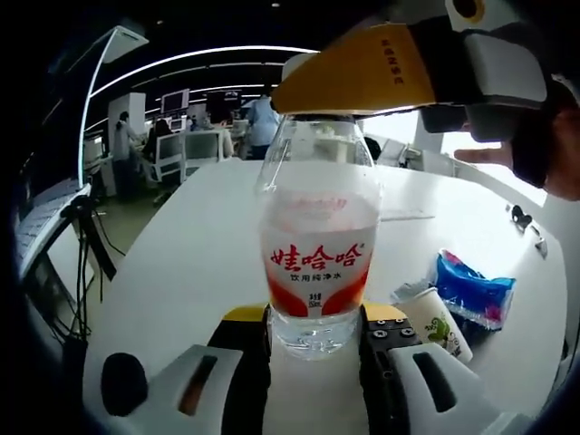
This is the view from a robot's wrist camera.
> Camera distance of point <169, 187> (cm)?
208 cm
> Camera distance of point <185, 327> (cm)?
16 cm
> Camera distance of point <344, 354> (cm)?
15 cm
